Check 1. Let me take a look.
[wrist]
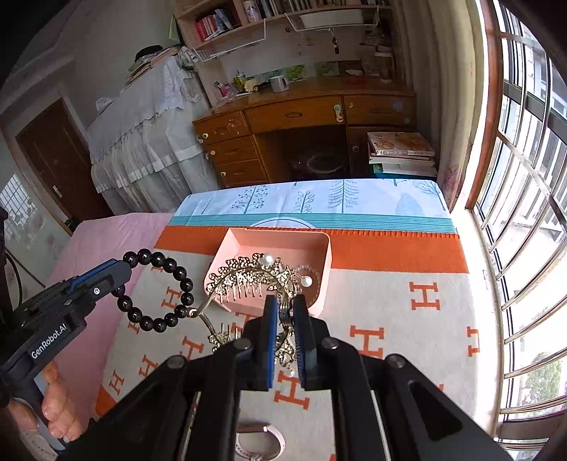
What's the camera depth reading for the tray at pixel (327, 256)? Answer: 29.2cm
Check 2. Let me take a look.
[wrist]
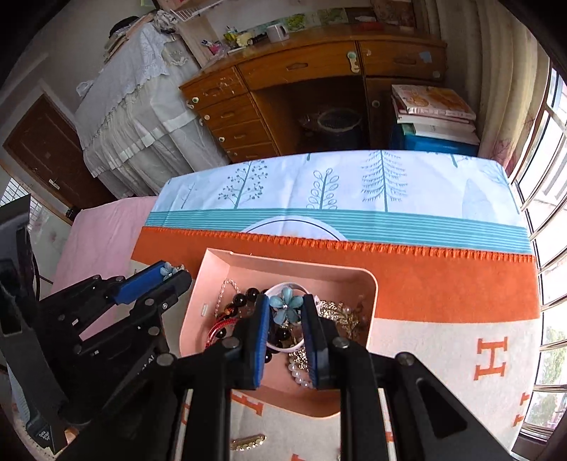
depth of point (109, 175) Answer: 147.3cm
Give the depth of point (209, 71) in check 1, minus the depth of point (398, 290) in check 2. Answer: 84.5cm
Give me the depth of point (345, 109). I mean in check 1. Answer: 82.1cm
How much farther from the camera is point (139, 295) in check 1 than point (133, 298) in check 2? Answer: 26.2cm
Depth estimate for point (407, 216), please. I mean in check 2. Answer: 22.0cm
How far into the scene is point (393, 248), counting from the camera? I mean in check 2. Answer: 20.9cm
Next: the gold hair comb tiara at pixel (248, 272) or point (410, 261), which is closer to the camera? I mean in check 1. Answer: the gold hair comb tiara at pixel (248, 272)
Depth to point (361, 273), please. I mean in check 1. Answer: 30.8cm
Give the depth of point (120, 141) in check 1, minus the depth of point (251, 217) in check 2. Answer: 89.8cm
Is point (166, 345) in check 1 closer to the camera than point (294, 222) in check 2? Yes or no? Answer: no
